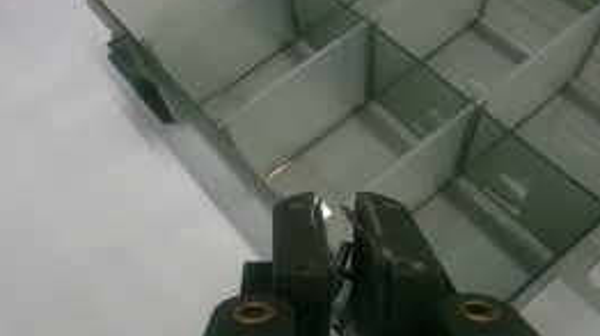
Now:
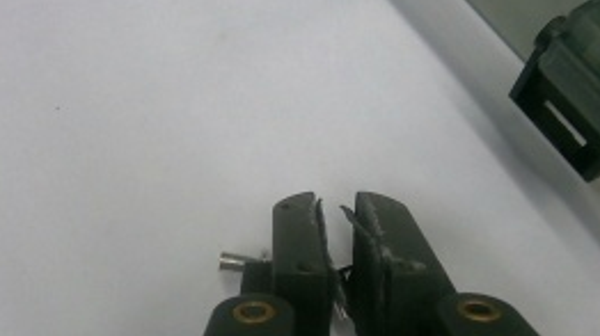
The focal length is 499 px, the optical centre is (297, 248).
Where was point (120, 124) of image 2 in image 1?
[42, 323]
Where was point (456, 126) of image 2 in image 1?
hidden
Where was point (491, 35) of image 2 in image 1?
hidden
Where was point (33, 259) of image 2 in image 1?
out of view
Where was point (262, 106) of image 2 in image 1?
[140, 302]
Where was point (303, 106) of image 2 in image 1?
[167, 300]
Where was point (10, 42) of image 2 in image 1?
out of view
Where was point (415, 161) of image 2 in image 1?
hidden
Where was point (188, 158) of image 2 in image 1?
out of view
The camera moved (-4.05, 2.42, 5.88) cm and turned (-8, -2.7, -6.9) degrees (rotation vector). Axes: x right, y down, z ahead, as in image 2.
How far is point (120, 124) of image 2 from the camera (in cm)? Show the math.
Match in image 1: (42, 323)
Lens distortion: small
Without the rotation = (42, 323) rotated by (8, 2.7, 6.9) degrees = (70, 223)
Shift in y = 223 − 124 = 99 px
Pixels from centre = 223 − 248 = -25 px
Depth = (focal length × move down − pixels from centre × move ahead) ÷ shift = (499 × 2.42 − (-25) × 5.88) ÷ 99 = (1207.58 − (-147)) ÷ 99 = 1354.58 ÷ 99 = 13.7 cm
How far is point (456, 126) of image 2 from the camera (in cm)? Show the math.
Match in image 1: hidden, so can't triangulate
Estimated depth ≈ 11.7 cm
